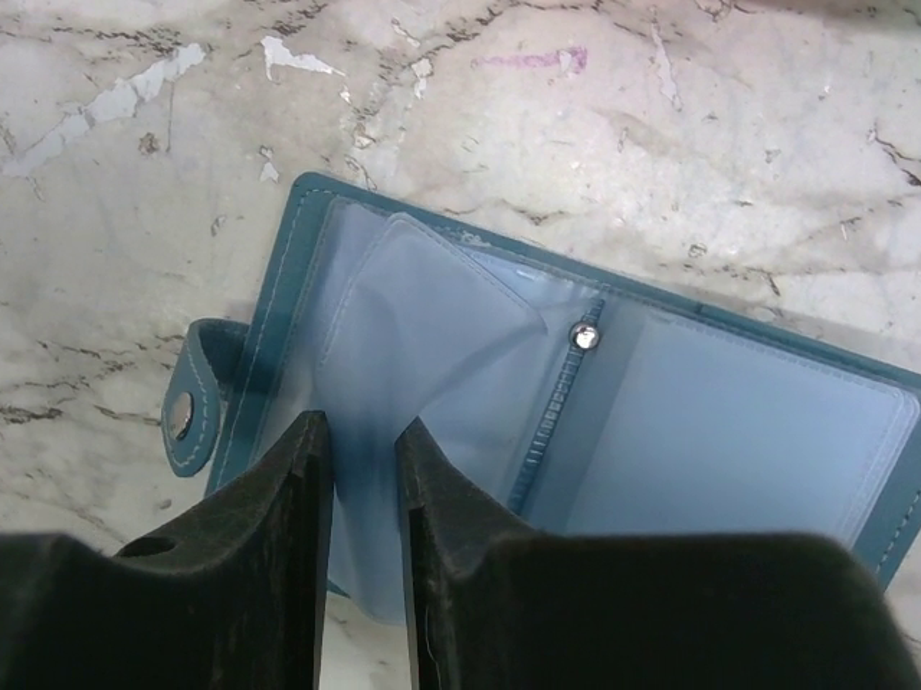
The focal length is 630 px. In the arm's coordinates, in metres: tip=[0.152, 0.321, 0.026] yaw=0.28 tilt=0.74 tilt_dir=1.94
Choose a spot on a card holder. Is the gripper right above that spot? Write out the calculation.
Card holder: at (639, 416)
Going straight down, the gripper lands at: (367, 421)
Error right in the image ≈ 0.066 m
Error up in the image ≈ 0.002 m
Image right, in the arm's axes = (cos(yaw), sin(yaw)) = (cos(0.28), sin(0.28)) = (0.961, 0.276)
Image up, in the arm's axes = (-sin(yaw), cos(yaw)) = (-0.276, 0.961)
Move = error right × image right + error up × image up = 0.066 × (0.961, 0.276) + 0.002 × (-0.276, 0.961) = (0.063, 0.020) m
Target = tip + move = (0.152, 0.321) + (0.063, 0.020) = (0.215, 0.341) m
Length of the move = √(0.063² + 0.020²) = 0.066 m
Lined up (within 0.02 m)? 0.066 ≥ 0.02, so no
